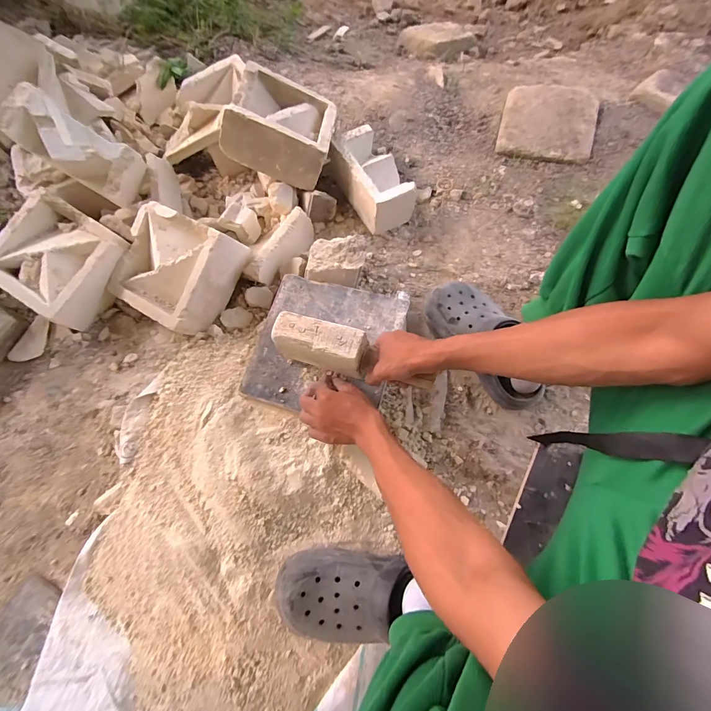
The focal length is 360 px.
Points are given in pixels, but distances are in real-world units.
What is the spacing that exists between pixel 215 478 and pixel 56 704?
38.7cm

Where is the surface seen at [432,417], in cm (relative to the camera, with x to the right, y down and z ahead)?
(13.9, 11.2, 65.2)

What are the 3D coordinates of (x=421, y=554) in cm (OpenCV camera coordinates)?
(5.7, 17.1, 30.9)

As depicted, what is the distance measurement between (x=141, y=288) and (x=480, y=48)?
4.446ft

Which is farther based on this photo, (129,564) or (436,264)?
(436,264)

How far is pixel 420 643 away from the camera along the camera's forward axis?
0.34 metres

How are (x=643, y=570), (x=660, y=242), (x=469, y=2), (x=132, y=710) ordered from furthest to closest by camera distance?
(x=469, y=2)
(x=132, y=710)
(x=660, y=242)
(x=643, y=570)

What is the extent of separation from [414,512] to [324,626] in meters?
0.27

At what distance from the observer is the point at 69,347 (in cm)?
71.2

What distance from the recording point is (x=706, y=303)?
0.924 ft

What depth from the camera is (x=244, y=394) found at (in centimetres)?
63.1

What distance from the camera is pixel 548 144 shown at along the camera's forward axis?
795 mm

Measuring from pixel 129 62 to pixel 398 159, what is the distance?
72.4 cm

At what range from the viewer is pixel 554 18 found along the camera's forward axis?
1.29m

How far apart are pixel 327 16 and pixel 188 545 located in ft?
5.89

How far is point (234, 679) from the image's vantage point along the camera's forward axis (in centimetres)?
50.8

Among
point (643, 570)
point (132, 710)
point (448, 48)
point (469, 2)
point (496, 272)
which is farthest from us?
point (469, 2)

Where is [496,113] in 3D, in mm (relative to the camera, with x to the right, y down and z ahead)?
(340, -585, 871)

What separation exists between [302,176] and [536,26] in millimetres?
1229

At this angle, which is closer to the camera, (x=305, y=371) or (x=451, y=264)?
(x=305, y=371)

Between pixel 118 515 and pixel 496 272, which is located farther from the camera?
pixel 496 272

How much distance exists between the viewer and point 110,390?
26.77 inches

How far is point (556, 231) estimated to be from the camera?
30.34 inches
